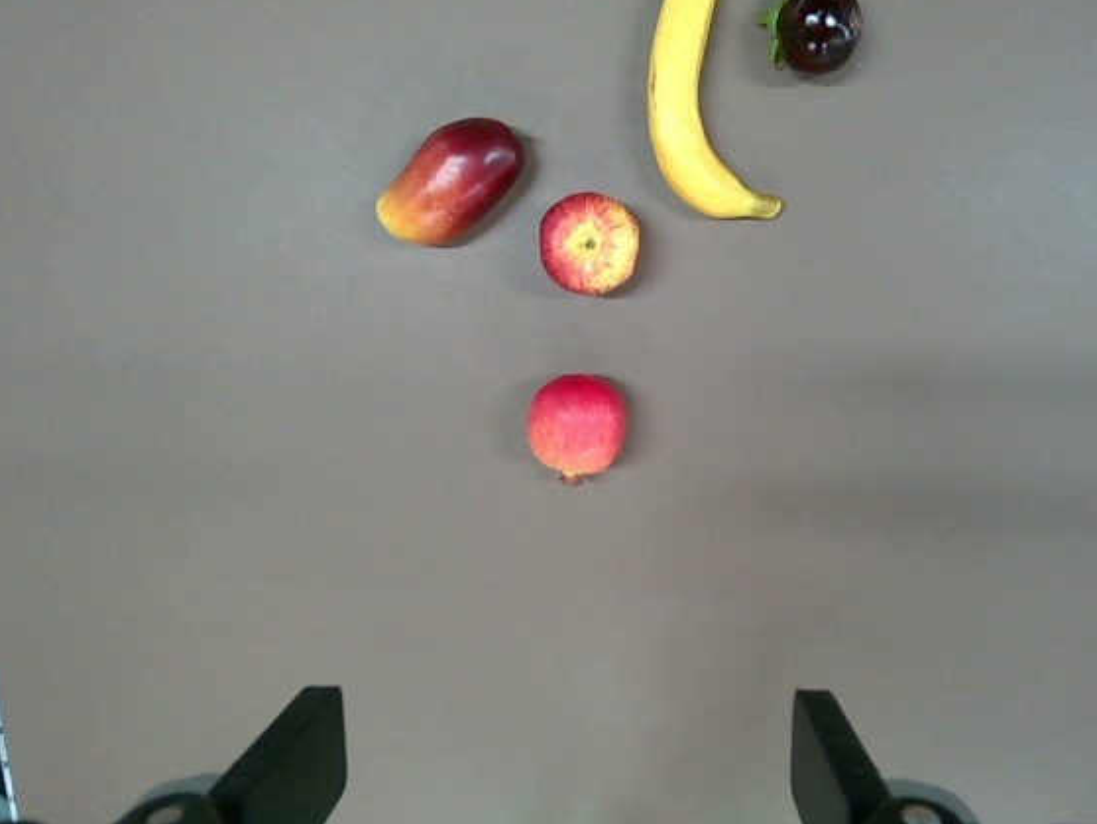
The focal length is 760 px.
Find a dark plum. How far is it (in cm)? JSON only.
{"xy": [818, 24], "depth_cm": 50.8}
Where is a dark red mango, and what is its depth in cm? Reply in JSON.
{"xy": [451, 179], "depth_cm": 54.7}
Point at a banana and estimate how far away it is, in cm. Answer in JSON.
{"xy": [685, 99], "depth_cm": 54.3}
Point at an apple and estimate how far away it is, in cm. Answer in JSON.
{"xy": [590, 242], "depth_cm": 54.2}
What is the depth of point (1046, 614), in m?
0.634
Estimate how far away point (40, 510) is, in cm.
69.9
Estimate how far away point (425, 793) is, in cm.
73.0
